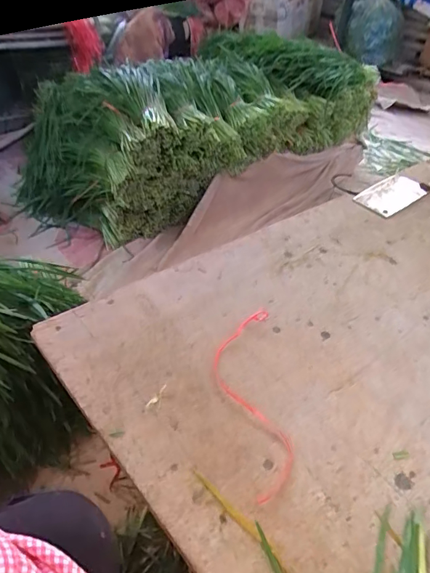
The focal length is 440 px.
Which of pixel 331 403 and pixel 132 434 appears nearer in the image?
pixel 132 434

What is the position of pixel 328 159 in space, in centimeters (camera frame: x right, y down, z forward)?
(40.5, -45.6, 157.9)

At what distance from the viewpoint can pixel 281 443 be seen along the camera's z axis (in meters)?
0.482

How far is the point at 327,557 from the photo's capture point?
0.401m

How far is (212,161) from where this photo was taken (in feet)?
4.260

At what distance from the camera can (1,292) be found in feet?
2.448

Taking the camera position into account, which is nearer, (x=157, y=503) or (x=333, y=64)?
(x=157, y=503)

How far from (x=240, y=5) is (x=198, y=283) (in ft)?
5.548

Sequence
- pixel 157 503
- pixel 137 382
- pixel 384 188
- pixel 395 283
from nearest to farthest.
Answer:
pixel 157 503
pixel 137 382
pixel 395 283
pixel 384 188

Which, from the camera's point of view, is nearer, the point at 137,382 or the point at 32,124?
the point at 137,382

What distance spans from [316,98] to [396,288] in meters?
0.959

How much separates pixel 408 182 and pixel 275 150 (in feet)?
1.806

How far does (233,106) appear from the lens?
1.333 metres

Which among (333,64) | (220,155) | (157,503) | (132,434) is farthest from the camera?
(333,64)

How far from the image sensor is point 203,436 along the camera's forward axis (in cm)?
47.9

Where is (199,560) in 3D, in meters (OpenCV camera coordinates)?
(-0.014, 0.243, 0.390)

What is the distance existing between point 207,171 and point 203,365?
34.89 inches

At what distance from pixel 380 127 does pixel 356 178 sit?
584 millimetres

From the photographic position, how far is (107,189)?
1228mm

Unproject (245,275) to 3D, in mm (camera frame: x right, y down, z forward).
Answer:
(48, -17, 693)

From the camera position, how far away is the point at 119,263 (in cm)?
126.2

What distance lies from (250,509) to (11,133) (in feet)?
5.008

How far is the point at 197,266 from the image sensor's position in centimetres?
68.3
